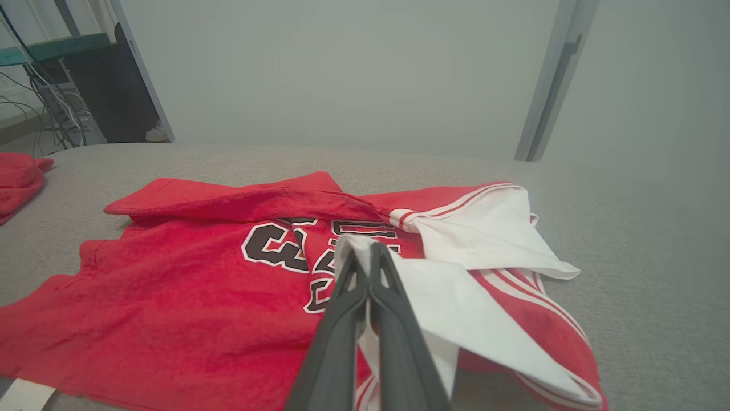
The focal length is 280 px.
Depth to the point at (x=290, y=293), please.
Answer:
20.3 cm
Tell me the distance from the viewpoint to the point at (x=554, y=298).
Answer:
20.4 cm
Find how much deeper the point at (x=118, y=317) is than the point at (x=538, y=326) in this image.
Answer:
3.2 cm
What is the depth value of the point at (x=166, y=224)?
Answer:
25.0 cm
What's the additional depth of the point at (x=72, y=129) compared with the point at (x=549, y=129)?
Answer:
54.1 cm
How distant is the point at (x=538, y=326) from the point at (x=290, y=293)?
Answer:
15.9 cm
